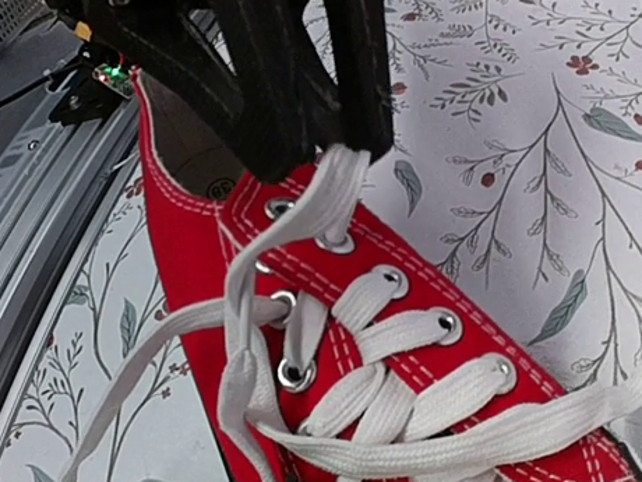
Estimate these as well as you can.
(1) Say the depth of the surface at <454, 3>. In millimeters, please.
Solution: approx. 285 mm
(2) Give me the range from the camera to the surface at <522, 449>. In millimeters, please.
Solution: approx. 80 mm
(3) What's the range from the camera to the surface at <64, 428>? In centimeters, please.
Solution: approx. 16.5 cm
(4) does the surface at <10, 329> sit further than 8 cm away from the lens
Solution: yes
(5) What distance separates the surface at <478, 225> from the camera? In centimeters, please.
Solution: approx. 17.7 cm
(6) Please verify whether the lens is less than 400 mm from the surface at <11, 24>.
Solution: no
